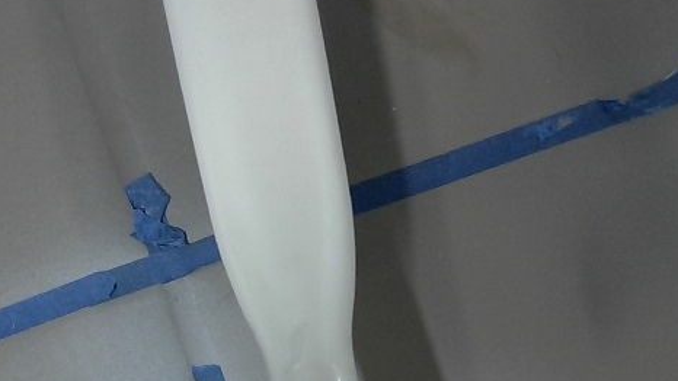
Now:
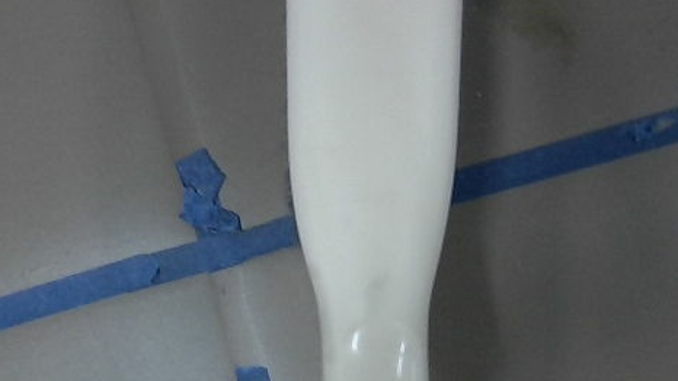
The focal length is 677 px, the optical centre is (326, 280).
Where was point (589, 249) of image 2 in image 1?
[503, 241]
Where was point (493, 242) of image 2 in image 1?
[416, 240]
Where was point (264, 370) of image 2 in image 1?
[217, 367]
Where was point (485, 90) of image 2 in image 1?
[399, 103]
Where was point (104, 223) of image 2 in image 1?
[63, 244]
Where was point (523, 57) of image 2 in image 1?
[431, 70]
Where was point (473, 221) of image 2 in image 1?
[396, 222]
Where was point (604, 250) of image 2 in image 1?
[517, 241]
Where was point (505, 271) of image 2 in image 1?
[428, 265]
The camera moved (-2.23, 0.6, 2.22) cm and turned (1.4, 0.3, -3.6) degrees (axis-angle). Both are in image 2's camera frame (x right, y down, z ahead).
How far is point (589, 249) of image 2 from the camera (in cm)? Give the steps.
In image 1: (503, 241)
Lens distortion: small
With the camera's turn undone = (503, 241) rotated by (-1.4, -0.3, 3.6) degrees = (501, 269)
Disparity in x = 501 − 589 = -88 px
Pixels from centre = 501 − 326 = 175 px
Depth = (focal length × move right − pixels from centre × move ahead) ÷ disparity = (677 × (-2.23) − 175 × 2.22) ÷ (-88) = (-1509.71 − 388.5) ÷ (-88) = -1898.21 ÷ (-88) = 21.6 cm
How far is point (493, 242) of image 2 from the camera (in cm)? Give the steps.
In image 1: (416, 240)
Lens distortion: small
With the camera's turn undone = (416, 240) rotated by (-1.4, -0.3, 3.6) degrees = (414, 262)
Disparity in x = 414 − 493 = -79 px
Pixels from centre = 414 − 326 = 88 px
Depth = (focal length × move right − pixels from centre × move ahead) ÷ disparity = (677 × (-2.23) − 88 × 2.22) ÷ (-79) = (-1509.71 − 195.36) ÷ (-79) = -1705.07 ÷ (-79) = 21.6 cm
